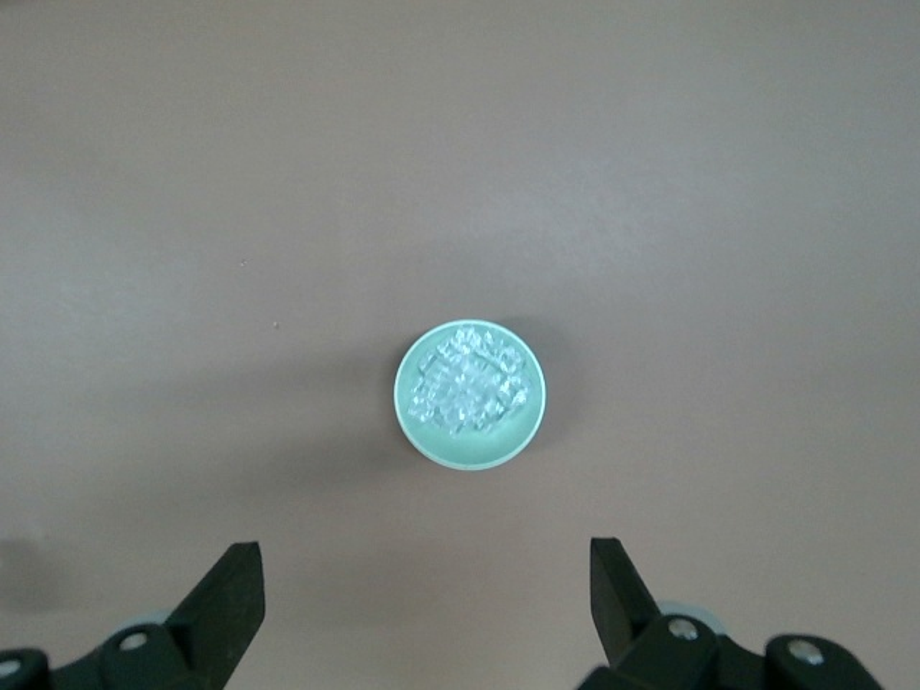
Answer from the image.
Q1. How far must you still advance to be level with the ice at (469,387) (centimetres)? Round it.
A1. 35 cm ahead.

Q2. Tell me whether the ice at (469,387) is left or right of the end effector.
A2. My answer: right.

